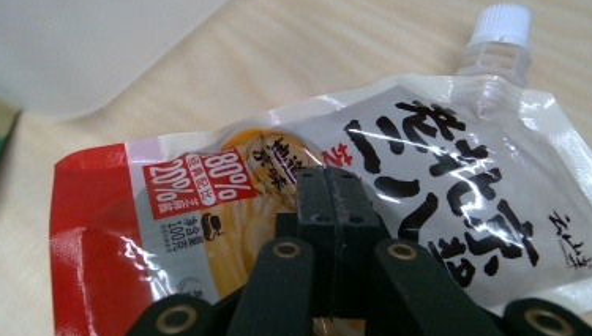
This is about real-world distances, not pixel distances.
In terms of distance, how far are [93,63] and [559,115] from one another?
179 millimetres

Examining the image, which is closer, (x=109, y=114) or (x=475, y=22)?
(x=109, y=114)

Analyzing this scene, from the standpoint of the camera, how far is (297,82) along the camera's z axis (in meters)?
0.135

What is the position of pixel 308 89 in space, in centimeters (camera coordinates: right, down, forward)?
(0.5, -3.1, 13.5)

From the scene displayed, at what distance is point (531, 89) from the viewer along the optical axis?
13.8 centimetres

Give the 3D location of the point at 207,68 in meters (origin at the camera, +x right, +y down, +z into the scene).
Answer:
(-0.035, -0.040, 0.136)

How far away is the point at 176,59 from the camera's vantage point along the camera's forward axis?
136 mm

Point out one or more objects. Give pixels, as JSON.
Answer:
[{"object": "pouch", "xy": [444, 161]}]

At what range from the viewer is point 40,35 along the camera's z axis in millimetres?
130

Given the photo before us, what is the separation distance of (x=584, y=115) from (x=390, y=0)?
9.0 centimetres

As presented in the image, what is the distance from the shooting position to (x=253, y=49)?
0.459ft

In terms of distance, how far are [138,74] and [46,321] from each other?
90 mm

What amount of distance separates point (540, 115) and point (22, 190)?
18.8cm

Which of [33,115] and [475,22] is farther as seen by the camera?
[475,22]

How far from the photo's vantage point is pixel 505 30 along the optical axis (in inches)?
5.13

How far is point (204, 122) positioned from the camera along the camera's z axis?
12.8 cm

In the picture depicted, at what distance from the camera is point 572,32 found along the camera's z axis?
14.9 cm
